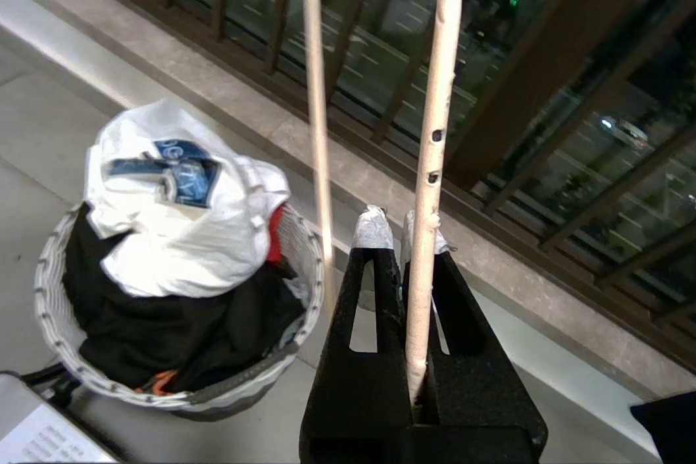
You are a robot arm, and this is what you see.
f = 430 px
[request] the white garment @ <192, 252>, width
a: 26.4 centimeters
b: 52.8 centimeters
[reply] a
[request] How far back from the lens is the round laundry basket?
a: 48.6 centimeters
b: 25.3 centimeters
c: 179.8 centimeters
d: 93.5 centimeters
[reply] a
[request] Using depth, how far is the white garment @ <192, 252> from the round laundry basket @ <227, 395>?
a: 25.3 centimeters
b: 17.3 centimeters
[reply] b
